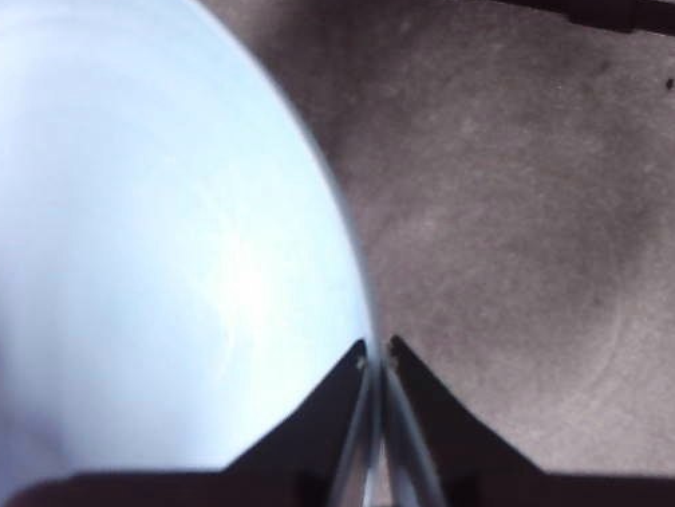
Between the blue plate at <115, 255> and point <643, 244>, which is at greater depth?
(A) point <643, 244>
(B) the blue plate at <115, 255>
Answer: (A)
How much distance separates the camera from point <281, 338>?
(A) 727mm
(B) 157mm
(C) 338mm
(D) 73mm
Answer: (B)
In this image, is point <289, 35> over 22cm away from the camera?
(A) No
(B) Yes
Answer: (B)
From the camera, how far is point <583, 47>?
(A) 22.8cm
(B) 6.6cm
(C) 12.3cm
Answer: (A)
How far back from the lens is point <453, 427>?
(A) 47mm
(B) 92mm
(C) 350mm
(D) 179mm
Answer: (B)
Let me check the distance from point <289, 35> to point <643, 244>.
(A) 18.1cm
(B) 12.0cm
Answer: (A)
